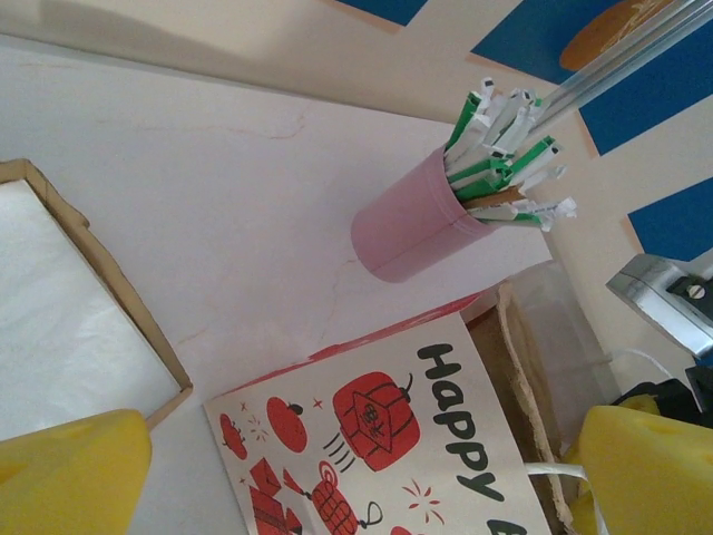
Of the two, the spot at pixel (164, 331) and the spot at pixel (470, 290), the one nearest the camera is the spot at pixel (164, 331).
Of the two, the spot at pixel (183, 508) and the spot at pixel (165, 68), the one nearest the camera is the spot at pixel (183, 508).
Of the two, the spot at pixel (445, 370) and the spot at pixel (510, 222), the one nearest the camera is the spot at pixel (445, 370).
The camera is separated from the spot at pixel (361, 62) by 56.8 cm.
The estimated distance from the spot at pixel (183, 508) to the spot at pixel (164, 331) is 13.8 cm.
